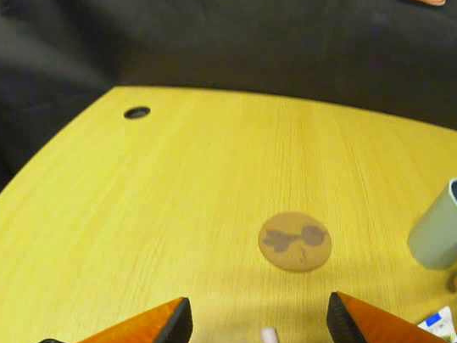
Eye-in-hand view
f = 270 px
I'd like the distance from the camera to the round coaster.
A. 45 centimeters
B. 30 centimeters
B. 30 centimeters
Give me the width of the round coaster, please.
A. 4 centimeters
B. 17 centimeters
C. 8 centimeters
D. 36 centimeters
C. 8 centimeters
